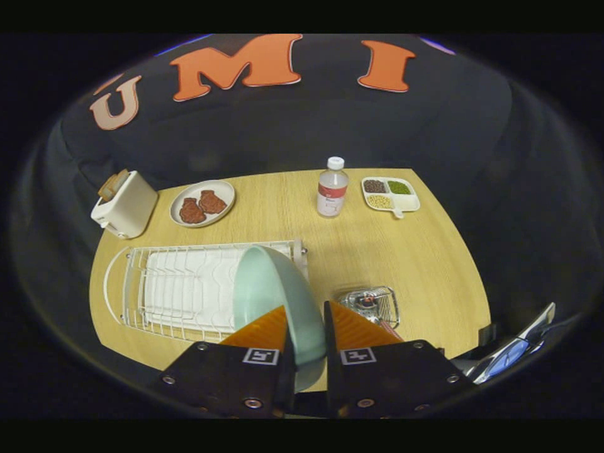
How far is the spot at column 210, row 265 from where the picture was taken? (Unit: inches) 16.9 in.
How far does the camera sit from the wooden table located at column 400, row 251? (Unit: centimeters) 45.1 cm.
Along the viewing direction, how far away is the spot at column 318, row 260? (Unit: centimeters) 44.6 cm.
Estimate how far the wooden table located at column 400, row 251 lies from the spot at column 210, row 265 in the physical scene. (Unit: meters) 0.446 m.
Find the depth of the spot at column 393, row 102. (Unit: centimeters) 44.1 cm.
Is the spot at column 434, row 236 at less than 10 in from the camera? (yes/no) No.
